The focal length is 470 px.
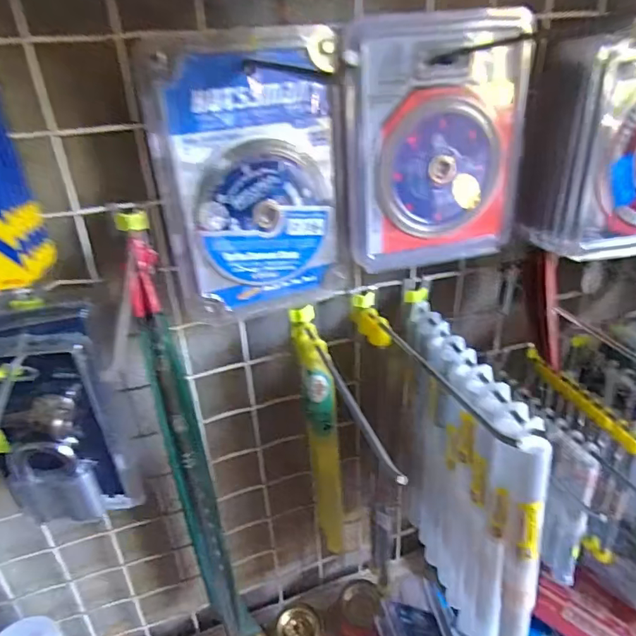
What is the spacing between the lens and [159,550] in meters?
0.513

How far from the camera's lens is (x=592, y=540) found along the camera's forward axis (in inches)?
19.91

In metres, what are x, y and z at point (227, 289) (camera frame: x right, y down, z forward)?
(-0.069, -0.022, 0.366)

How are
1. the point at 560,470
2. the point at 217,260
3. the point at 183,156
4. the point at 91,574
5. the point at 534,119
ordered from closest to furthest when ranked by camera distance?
the point at 183,156
the point at 217,260
the point at 534,119
the point at 560,470
the point at 91,574

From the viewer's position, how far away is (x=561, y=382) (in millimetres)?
493

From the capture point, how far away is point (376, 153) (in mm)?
350

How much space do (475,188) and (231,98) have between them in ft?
0.654

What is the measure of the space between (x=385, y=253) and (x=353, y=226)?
0.034 m

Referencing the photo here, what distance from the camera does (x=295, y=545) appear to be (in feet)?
2.002

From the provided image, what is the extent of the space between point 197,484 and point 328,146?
29.3 cm

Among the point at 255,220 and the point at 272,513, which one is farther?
the point at 272,513

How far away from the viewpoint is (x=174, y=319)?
386 mm

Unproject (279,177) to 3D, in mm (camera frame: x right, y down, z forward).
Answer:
(-28, -103, 346)

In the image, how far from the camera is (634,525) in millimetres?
563

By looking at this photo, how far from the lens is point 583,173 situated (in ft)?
1.233

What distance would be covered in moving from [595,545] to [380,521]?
0.226 metres

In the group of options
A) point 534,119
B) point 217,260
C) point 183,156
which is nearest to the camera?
point 183,156

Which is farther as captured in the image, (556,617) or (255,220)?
(556,617)

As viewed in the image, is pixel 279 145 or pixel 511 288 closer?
pixel 279 145

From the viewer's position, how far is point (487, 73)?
342 mm

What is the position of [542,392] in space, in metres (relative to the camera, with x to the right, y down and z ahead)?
(0.250, 0.084, 0.530)

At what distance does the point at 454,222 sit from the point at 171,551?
443 mm

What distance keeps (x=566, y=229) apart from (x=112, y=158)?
375 millimetres
